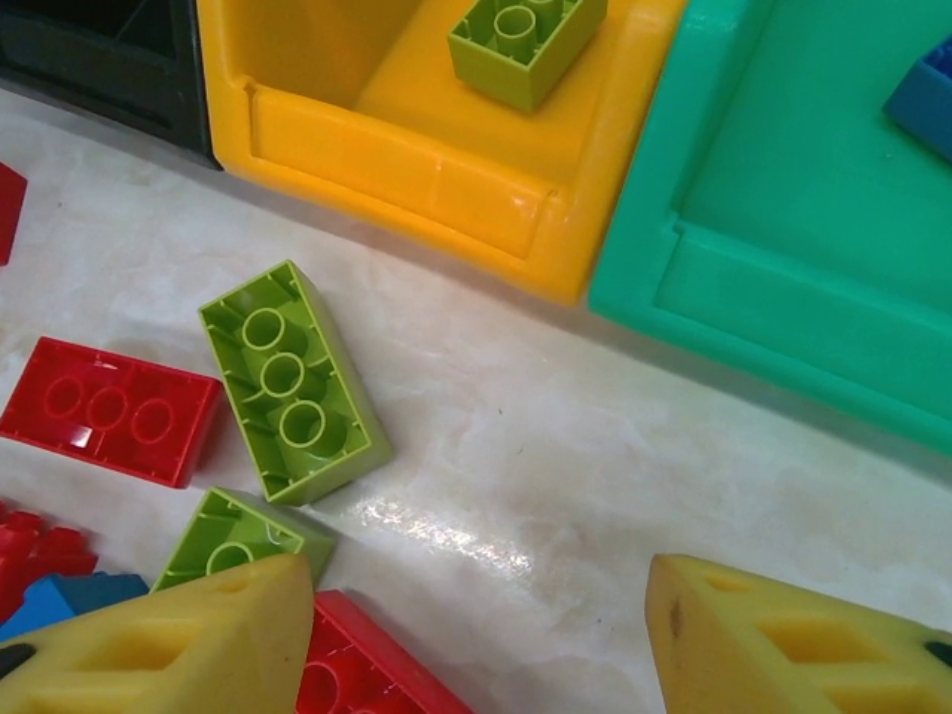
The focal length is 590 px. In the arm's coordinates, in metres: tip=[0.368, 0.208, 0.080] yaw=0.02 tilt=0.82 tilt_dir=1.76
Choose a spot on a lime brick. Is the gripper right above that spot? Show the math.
Lime brick: pixel (524, 40)
Where the gripper would land: (523, 581)
Error right in the picture ~ 0.008 m
Error up in the picture ~ 0.159 m
Picture right, in the arm's axes = (cos(yaw), sin(yaw)) = (cos(0.02), sin(0.02)) = (1.000, 0.020)
Picture up, in the arm's axes = (-sin(yaw), cos(yaw)) = (-0.020, 1.000)
Move = error right * picture right + error up * picture up = 0.008 * (1.000, 0.020) + 0.159 * (-0.020, 1.000) = (0.005, 0.159) m
Target = tip + move = (0.368, 0.208) + (0.005, 0.159) = (0.373, 0.367) m
Distance to move = sqrt(0.005**2 + 0.159**2) = 0.159 m
Lined up (within 0.02 m)? 0.159 >= 0.02, so no
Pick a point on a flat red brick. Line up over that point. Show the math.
Flat red brick: pixel (107, 409)
Where the gripper would land: (523, 581)
Error right in the picture ~ -0.119 m
Error up in the picture ~ 0.047 m
Picture right, in the arm's axes = (cos(yaw), sin(yaw)) = (cos(0.02), sin(0.02)) = (1.000, 0.020)
Picture up, in the arm's axes = (-sin(yaw), cos(yaw)) = (-0.020, 1.000)
Move = error right * picture right + error up * picture up = -0.119 * (1.000, 0.020) + 0.047 * (-0.020, 1.000) = (-0.120, 0.045) m
Target = tip + move = (0.368, 0.208) + (-0.120, 0.045) = (0.248, 0.253) m
Distance to move = sqrt((-0.120)**2 + 0.045**2) = 0.128 m
Lined up before the move (within 0.02 m)? 0.128 >= 0.02, so no
